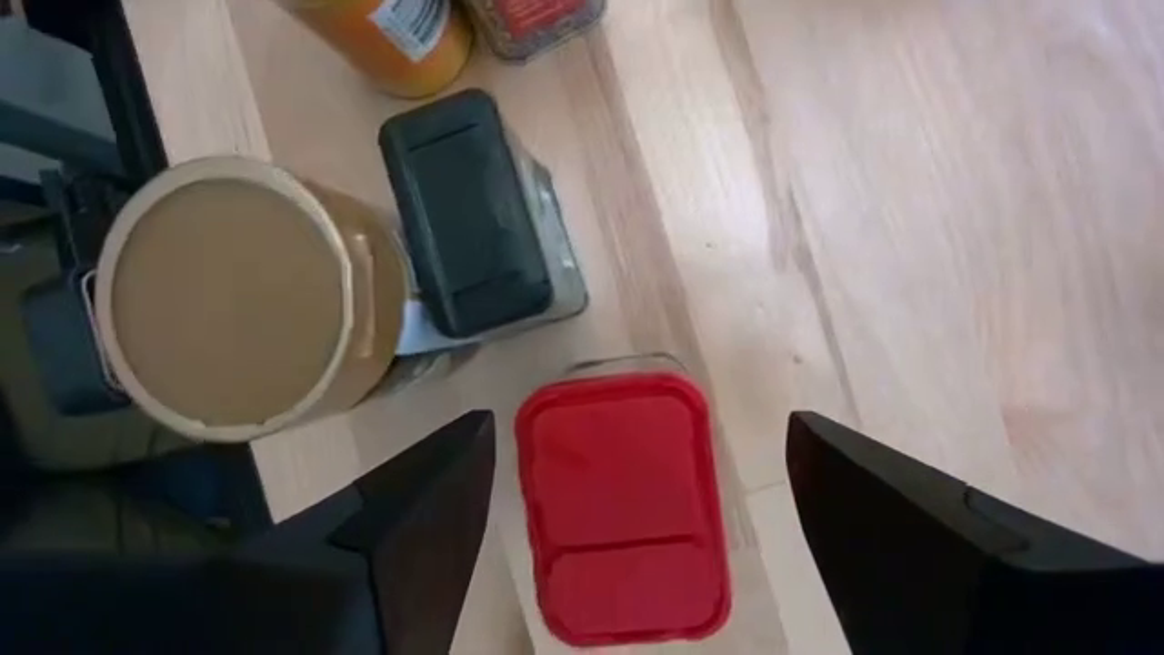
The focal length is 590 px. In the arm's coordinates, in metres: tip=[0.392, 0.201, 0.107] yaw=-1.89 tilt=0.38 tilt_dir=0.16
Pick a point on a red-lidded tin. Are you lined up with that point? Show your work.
Red-lidded tin: at (615, 463)
Going straight down, the gripper lands at: (655, 406)
Error right in the picture ≈ -0.009 m
Error up in the picture ≈ -0.014 m
Picture right, in the arm's axes = (cos(yaw), sin(yaw)) = (cos(-1.89), sin(-1.89)) = (-0.314, -0.949)
Picture up, in the arm's axes = (-sin(yaw), cos(yaw)) = (0.949, -0.314)
Move = error right · picture right + error up · picture up = -0.009 · (-0.314, -0.949) + (-0.014) · (0.949, -0.314) = (-0.010, 0.013) m
Target = tip + move = (0.392, 0.201) + (-0.010, 0.013) = (0.382, 0.214) m
Length of the move = √((-0.010)² + 0.013²) = 0.016 m
Lined up (within 0.02 m)? 0.016 < 0.02, so yes
